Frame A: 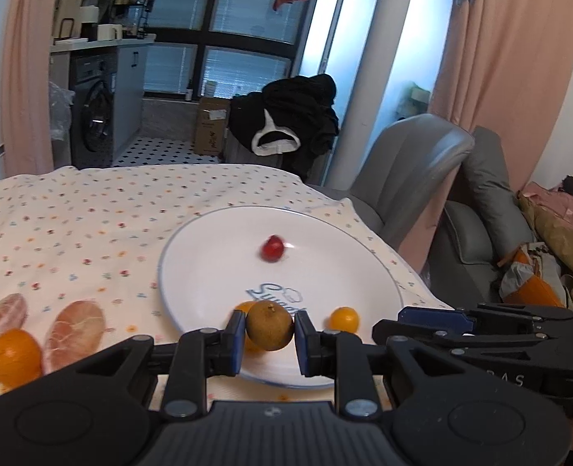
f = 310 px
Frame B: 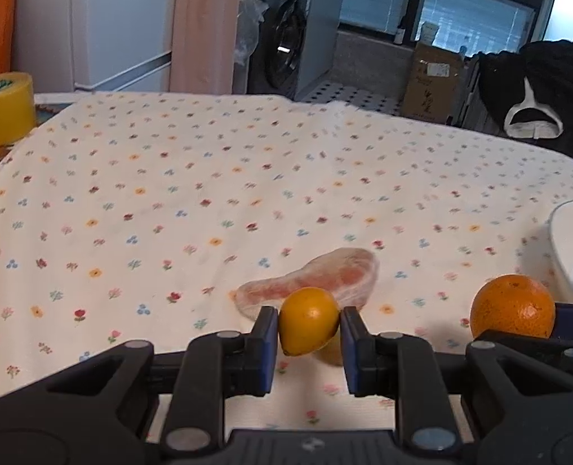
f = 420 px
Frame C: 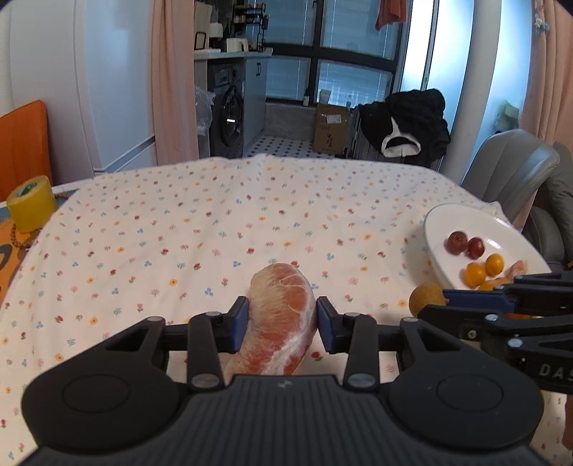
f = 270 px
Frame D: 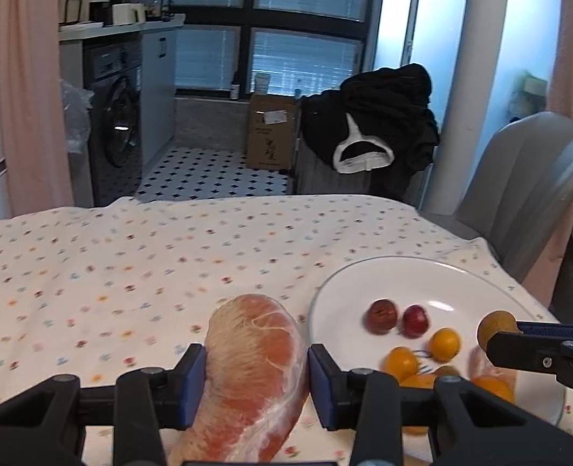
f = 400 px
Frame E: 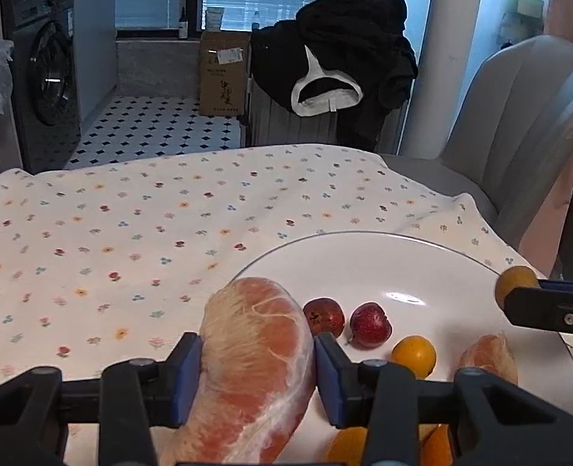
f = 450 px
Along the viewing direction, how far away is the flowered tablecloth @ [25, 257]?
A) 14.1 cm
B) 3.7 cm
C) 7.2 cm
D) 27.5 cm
D)
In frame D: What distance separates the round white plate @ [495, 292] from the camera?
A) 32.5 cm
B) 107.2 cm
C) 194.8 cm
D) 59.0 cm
A)
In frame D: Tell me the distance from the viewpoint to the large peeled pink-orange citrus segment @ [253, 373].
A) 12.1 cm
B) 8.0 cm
A)
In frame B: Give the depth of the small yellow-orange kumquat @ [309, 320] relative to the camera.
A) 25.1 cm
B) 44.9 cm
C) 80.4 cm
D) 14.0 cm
D)
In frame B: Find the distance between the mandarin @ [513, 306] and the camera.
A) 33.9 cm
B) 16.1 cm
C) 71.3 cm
B)
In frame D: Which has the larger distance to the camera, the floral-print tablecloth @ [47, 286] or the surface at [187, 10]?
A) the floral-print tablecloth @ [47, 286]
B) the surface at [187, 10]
B)
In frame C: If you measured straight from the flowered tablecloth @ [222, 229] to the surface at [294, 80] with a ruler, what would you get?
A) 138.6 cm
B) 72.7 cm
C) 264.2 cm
C)
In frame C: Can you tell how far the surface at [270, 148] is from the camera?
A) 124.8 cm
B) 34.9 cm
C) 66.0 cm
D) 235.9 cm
D)
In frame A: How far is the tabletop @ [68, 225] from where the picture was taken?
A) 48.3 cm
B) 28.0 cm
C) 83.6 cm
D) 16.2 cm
B)
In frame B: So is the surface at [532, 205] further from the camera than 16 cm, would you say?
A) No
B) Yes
B)
